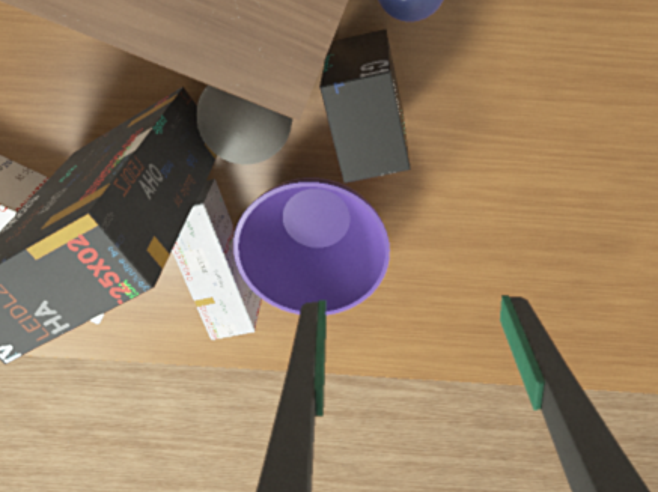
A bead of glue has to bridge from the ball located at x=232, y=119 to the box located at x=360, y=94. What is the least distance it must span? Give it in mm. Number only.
28

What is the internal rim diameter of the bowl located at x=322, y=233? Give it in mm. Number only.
93

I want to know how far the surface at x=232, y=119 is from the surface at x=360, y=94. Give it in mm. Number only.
83

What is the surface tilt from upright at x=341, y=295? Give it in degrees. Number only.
18

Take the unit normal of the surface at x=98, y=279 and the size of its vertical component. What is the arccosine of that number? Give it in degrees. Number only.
0

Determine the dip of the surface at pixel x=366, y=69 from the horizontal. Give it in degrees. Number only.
89

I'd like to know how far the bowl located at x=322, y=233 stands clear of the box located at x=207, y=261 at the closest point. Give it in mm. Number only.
12

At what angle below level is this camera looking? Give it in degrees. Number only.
59

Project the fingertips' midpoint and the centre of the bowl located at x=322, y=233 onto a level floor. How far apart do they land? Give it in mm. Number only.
164

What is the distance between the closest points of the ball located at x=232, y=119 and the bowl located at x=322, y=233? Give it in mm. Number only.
17

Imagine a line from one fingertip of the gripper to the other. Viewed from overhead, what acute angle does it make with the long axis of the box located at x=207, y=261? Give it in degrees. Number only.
77

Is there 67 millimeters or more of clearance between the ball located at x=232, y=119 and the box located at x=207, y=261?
no

